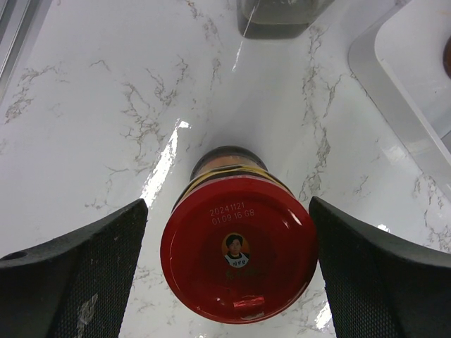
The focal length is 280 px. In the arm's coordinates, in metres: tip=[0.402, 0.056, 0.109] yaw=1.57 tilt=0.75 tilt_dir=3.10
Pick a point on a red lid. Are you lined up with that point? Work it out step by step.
Red lid: at (243, 282)
Spot straight below the gripper: (226, 204)
Error right in the picture ≈ 0.006 m
Error up in the picture ≈ -0.023 m
Picture right, in the arm's axes = (cos(yaw), sin(yaw)) = (cos(1.57), sin(1.57)) = (0.001, 1.000)
Picture up, in the arm's axes = (-sin(yaw), cos(yaw)) = (-1.000, 0.001)
Move = error right × picture right + error up × picture up = 0.006 × (0.001, 1.000) + (-0.023) × (-1.000, 0.001) = (0.023, 0.006) m
New position = tip + move = (0.402, 0.056) + (0.023, 0.006) = (0.425, 0.062) m
Distance to move = √(0.023² + 0.006²) = 0.024 m
Lined up (within 0.02 m)? 0.024 ≥ 0.02, so no
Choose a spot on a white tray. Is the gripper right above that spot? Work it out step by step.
White tray: at (397, 56)
Spot straight below the gripper: (226, 204)
Error right in the picture ≈ 0.145 m
Error up in the picture ≈ 0.101 m
Picture right, in the arm's axes = (cos(yaw), sin(yaw)) = (cos(1.57), sin(1.57)) = (0.001, 1.000)
Picture up, in the arm's axes = (-sin(yaw), cos(yaw)) = (-1.000, 0.001)
Move = error right × picture right + error up × picture up = 0.145 × (0.001, 1.000) + 0.101 × (-1.000, 0.001) = (-0.101, 0.145) m
New position = tip + move = (0.402, 0.056) + (-0.101, 0.145) = (0.301, 0.201) m
Distance to move = √((-0.101)² + 0.145²) = 0.177 m
Lined up (within 0.02 m)? 0.177 ≥ 0.02, so no
